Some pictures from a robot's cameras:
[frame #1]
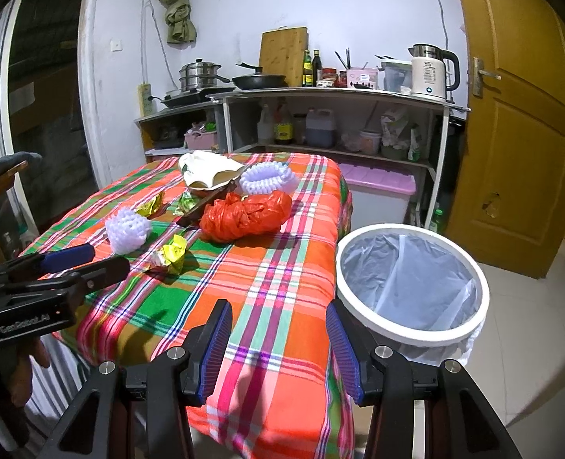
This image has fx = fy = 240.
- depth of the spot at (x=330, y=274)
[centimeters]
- The camera sees the spot at (x=330, y=274) at a depth of 24.1cm.
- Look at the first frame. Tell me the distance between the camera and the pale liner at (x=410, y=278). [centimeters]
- Looking through the camera, the pale liner at (x=410, y=278) is about 39.4cm away.
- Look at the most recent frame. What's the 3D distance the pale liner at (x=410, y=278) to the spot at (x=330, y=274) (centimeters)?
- Straight-line distance, the pale liner at (x=410, y=278) to the spot at (x=330, y=274): 24.5cm.
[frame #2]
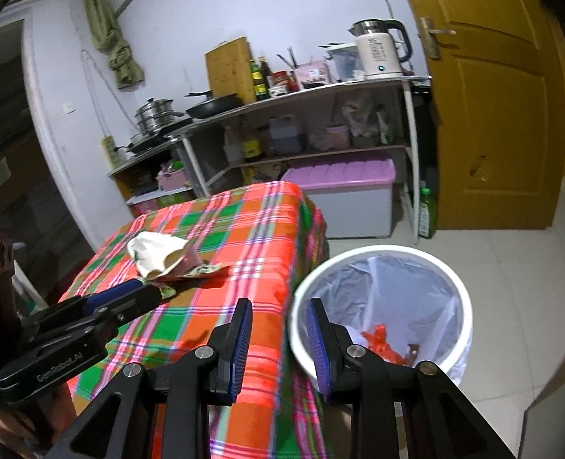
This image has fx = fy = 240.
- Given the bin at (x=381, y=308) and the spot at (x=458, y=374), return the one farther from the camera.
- Depth comparison of the bin at (x=381, y=308) and the spot at (x=458, y=374): the farther is the bin at (x=381, y=308).
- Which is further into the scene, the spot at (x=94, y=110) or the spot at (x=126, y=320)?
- Depth comparison of the spot at (x=94, y=110) and the spot at (x=126, y=320): the farther is the spot at (x=94, y=110).
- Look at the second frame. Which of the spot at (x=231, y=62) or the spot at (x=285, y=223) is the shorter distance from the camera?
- The nearer to the camera, of the spot at (x=231, y=62) and the spot at (x=285, y=223), is the spot at (x=285, y=223).
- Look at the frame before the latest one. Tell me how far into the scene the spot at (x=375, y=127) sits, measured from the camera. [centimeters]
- Relative to the camera, the spot at (x=375, y=127) sits at a depth of 122.7cm.
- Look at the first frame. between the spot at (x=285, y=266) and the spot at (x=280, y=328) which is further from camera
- Between the spot at (x=280, y=328) and the spot at (x=285, y=266), the one that lies farther from the camera is the spot at (x=285, y=266).
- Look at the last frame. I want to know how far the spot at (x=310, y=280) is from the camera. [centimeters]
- The spot at (x=310, y=280) appears at a camera distance of 35.0cm.
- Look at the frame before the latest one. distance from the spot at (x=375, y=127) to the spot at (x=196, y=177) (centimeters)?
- distance from the spot at (x=375, y=127) to the spot at (x=196, y=177) is roughly 124.4cm
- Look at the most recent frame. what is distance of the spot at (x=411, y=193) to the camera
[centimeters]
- The distance from the camera to the spot at (x=411, y=193) is 117.2cm.
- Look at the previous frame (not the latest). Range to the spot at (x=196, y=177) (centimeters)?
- The spot at (x=196, y=177) has a depth from the camera of 29.8cm.
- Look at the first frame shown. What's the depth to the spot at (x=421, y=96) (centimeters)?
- The range from the camera to the spot at (x=421, y=96) is 70.6cm.
